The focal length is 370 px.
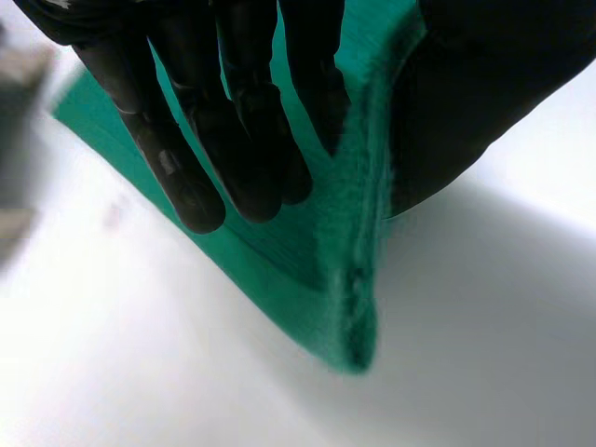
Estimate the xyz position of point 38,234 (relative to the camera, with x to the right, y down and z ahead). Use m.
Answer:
(-0.199, 0.006, 0.277)

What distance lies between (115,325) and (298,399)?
0.128 meters

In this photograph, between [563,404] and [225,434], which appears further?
[225,434]

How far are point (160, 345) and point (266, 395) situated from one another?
0.241ft

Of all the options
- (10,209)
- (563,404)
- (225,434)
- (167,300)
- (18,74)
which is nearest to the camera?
(563,404)

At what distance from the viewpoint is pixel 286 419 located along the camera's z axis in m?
0.189

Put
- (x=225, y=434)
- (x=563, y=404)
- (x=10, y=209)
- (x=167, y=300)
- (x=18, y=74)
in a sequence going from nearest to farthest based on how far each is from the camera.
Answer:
(x=563, y=404)
(x=225, y=434)
(x=167, y=300)
(x=10, y=209)
(x=18, y=74)

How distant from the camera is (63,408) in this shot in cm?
22.6

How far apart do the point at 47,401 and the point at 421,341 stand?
0.764ft

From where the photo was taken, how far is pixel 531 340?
6.69 inches

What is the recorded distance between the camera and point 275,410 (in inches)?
7.57

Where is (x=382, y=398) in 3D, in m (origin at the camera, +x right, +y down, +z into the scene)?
(0.041, 0.085, 0.180)

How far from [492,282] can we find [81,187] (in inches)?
11.12

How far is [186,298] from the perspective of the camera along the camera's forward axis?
225mm

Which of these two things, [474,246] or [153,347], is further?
[153,347]

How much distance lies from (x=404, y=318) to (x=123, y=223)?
0.639 feet

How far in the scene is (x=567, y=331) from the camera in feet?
0.547

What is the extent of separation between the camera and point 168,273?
23.3cm

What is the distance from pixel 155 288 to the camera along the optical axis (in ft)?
0.764

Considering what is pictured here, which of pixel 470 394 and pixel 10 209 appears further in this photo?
pixel 10 209

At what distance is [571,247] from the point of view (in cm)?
17.6

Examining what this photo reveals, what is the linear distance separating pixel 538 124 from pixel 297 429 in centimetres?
20.6

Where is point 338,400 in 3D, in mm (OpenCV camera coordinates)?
(20, 89, 185)
